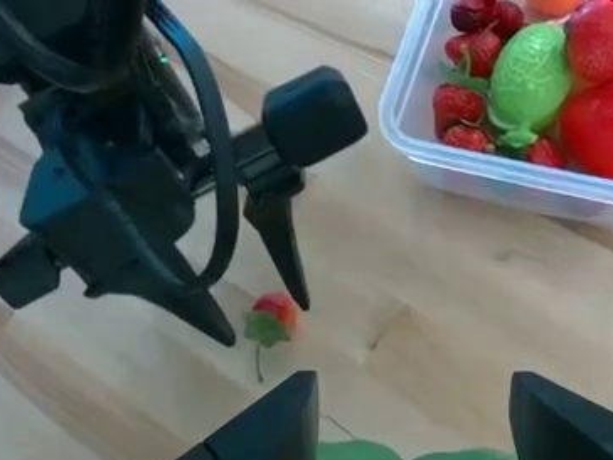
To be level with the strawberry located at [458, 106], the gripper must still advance 0.245 meters.
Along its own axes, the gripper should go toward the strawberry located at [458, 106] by 0.036 meters to the right and 0.049 meters up.
